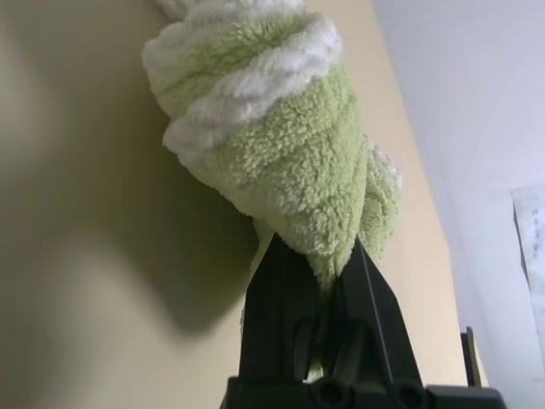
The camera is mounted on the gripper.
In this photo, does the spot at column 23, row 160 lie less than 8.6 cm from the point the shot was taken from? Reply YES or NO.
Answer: NO
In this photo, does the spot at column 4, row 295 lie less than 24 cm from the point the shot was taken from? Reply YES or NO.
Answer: YES
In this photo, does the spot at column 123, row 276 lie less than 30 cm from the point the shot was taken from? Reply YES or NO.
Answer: YES
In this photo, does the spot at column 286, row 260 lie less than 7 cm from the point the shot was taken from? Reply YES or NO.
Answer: NO
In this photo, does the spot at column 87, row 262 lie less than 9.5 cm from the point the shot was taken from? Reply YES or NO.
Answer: NO
